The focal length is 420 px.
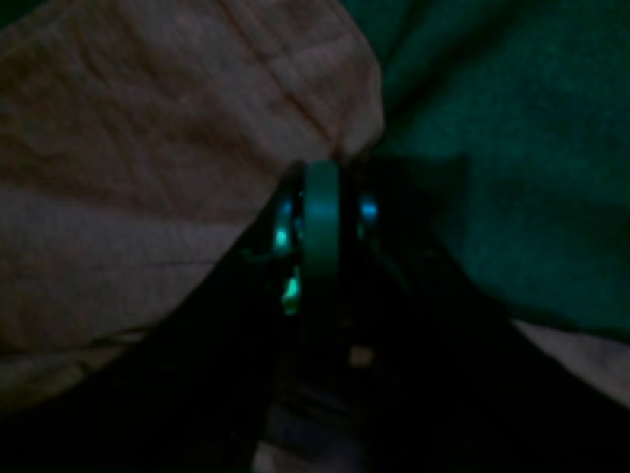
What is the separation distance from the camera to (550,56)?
9.5 centimetres

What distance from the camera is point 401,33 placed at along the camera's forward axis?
4.01 inches

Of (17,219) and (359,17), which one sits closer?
(359,17)

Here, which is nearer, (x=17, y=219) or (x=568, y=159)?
(x=568, y=159)

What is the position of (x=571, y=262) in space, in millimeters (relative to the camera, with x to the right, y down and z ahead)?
(67, 7, 105)

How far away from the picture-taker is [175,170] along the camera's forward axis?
0.126 m

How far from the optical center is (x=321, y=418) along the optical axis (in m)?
0.125

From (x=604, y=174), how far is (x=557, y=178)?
1.1 cm

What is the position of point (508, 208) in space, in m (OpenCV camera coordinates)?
(0.050, -0.007, 0.106)

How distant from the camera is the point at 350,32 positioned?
0.104m

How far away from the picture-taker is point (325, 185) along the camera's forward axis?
92 millimetres

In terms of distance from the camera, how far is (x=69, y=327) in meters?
0.136

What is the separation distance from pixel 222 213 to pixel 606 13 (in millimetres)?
109

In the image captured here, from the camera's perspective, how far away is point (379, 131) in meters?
0.108

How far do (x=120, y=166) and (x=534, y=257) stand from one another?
4.77 inches

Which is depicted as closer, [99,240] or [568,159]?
[568,159]

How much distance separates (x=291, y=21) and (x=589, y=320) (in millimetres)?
111

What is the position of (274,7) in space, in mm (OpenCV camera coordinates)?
(-10, -59, 107)

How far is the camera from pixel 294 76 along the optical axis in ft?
0.360

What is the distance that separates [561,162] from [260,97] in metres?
0.079

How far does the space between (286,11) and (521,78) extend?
0.061 m
